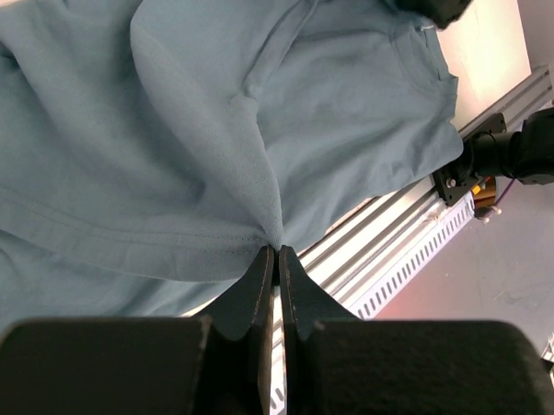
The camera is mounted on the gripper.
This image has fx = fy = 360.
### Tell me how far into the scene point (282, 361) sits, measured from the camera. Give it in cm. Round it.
roughly 5 cm

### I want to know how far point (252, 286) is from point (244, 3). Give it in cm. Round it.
roughly 30 cm

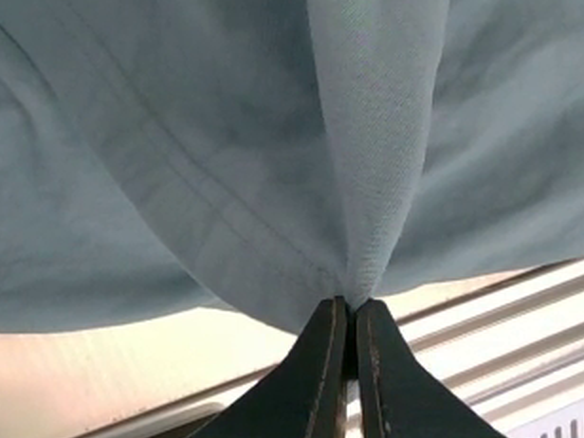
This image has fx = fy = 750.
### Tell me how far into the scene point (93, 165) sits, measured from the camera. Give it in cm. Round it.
roughly 29 cm

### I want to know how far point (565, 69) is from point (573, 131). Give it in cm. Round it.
roughly 3 cm

